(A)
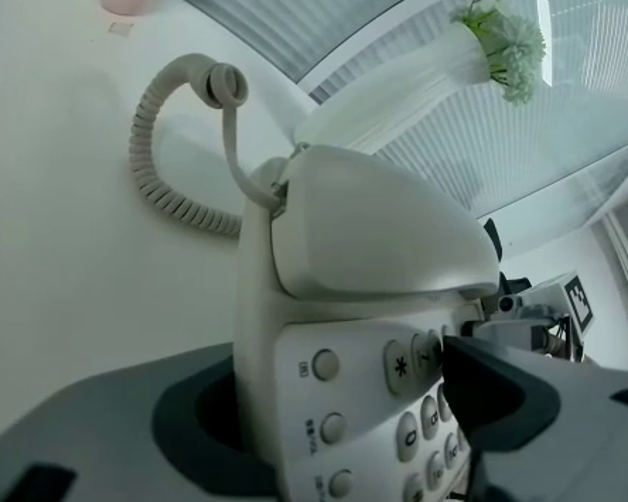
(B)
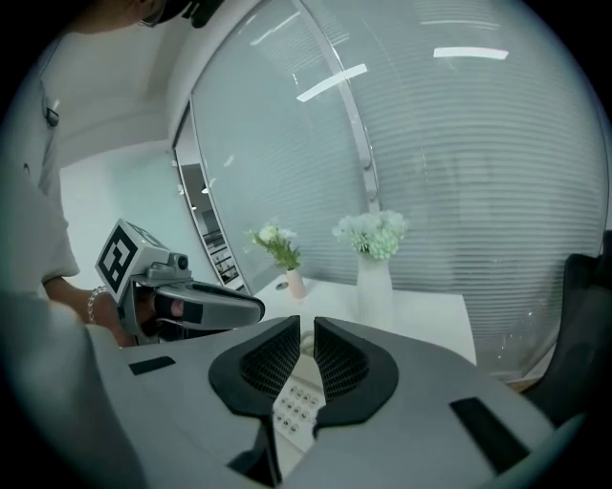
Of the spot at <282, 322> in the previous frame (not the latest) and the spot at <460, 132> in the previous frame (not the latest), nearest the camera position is the spot at <282, 322> in the previous frame (not the latest).
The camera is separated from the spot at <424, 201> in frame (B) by 34 cm.
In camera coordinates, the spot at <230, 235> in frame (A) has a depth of 15 cm.
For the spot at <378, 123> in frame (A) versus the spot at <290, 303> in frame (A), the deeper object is the spot at <378, 123> in frame (A).
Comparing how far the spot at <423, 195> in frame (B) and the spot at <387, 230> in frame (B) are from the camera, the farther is the spot at <423, 195> in frame (B).
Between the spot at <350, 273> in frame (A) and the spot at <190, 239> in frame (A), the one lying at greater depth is the spot at <190, 239> in frame (A).
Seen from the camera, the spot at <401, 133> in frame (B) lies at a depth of 31 cm.
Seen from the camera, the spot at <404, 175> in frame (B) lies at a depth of 35 cm.
